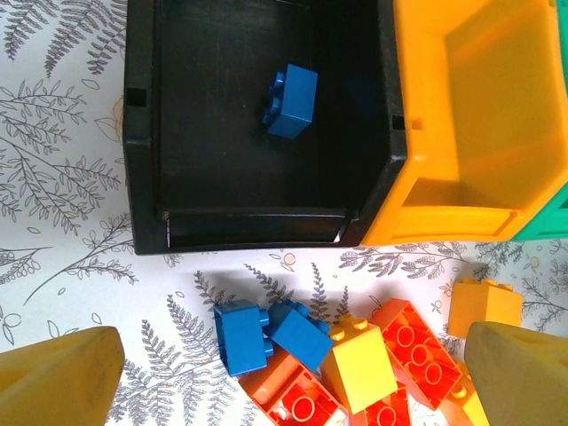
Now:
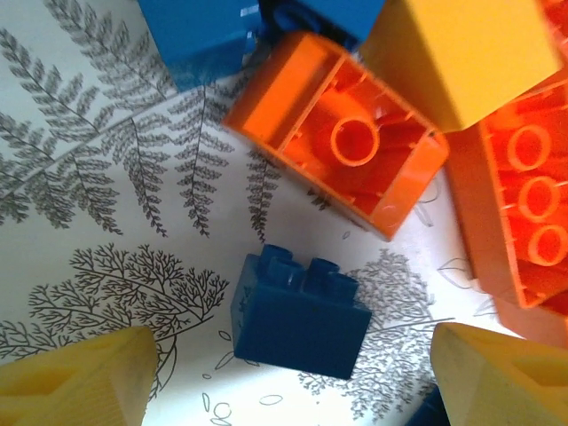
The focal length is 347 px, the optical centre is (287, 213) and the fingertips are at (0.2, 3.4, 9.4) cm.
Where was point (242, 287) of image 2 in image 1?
out of view
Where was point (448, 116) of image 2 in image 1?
[347, 405]
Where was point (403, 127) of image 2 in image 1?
[327, 402]
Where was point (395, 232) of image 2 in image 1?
out of view
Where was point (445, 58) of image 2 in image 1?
[347, 381]
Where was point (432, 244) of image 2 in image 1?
out of view
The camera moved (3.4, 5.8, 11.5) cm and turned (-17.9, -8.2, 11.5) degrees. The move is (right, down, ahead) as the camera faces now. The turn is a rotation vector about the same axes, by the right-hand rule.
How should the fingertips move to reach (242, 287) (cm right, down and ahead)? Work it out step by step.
Same point in image 1: out of view, so can't triangulate
Depth by eye ~ 10.1 cm
Right of the camera = (x - centre x) * depth / focal length = (242 - 287) * 10.1 / 347 = -1.3 cm
Down from the camera = (y - centre y) * depth / focal length = (287 - 213) * 10.1 / 347 = 2.2 cm
From the fingertips = (right, down, depth) - fingertips = (-1.3, 2.2, 10.1) - (0.2, 3.4, 9.4) = (-1.5, -1.2, 0.7) cm
Would closing now pinch that exact spot? maybe
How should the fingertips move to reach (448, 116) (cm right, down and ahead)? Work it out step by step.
Same point in image 1: (347, 405)
Lens distortion: small
With the camera's turn undone = (347, 405) rotated by (17.9, 8.2, -11.5) degrees = (415, 267)
Shift in y = 267 - 116 = 151 px
Pixels from centre = 267 - 213 = 54 px
Depth = (focal length * move down - pixels from centre * move ahead) / shift = (347 * 5.8 - 54 * 11.5) / 151 = (2012.6 - 621) / 151 = 1391.6 / 151 = 9.2 cm
Right of the camera = (x - centre x) * depth / focal length = (448 - 287) * 9.2 / 347 = 4.3 cm
Down from the camera = (y - centre y) * depth / focal length = (116 - 213) * 9.2 / 347 = -2.6 cm
From the fingertips = (right, down, depth) - fingertips = (4.3, -2.6, 9.2) - (0.2, 3.4, 9.4) = (4.1, -6.0, -0.2) cm
Would closing now pinch that exact spot? no
